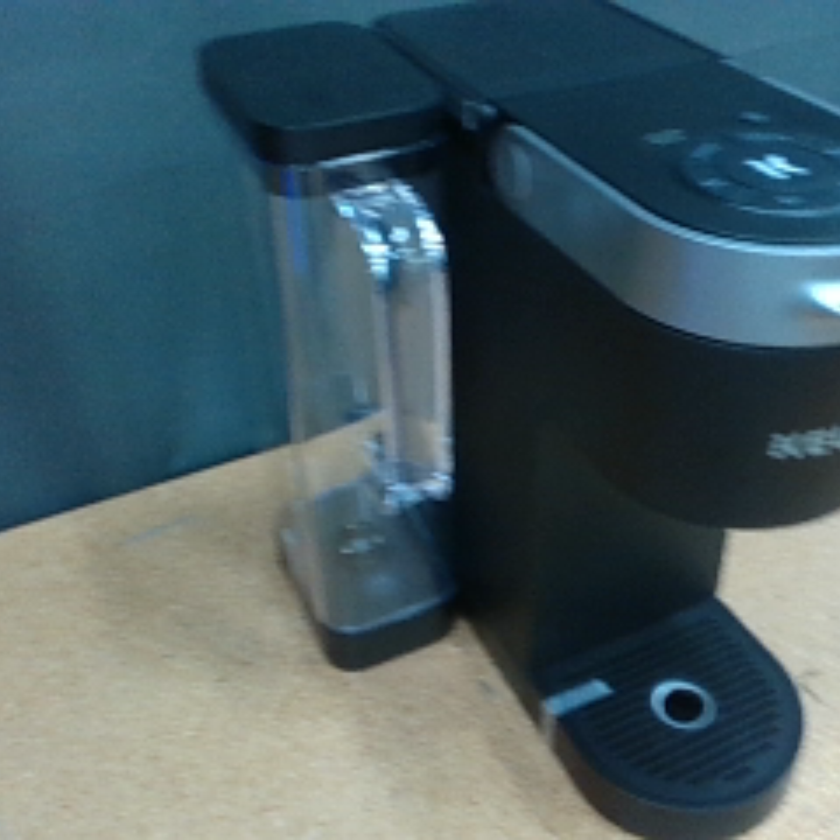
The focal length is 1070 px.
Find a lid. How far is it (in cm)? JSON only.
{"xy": [313, 96], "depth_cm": 42.0}
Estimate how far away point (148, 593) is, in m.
0.625
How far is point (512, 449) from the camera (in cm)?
47.4
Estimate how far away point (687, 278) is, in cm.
33.1
